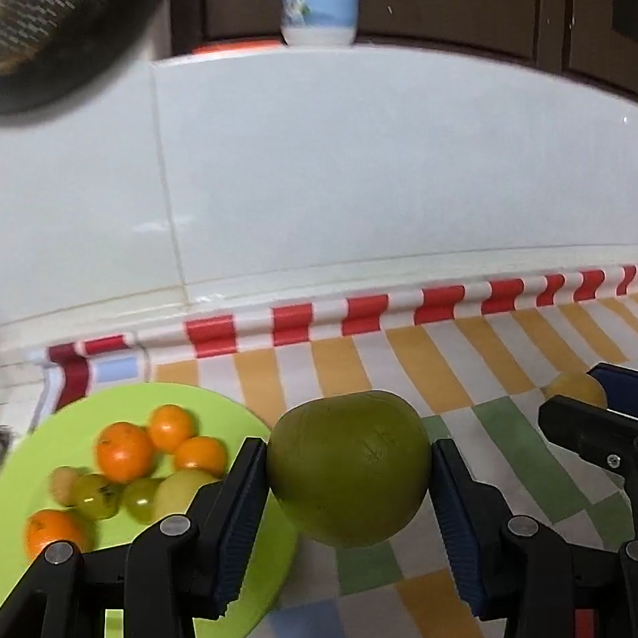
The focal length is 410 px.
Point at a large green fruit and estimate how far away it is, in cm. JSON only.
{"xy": [347, 461], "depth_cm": 9.4}
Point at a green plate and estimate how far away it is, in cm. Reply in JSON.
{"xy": [64, 440], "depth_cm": 24.2}
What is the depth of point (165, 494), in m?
0.186
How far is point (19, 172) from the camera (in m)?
0.218
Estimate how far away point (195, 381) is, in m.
0.320
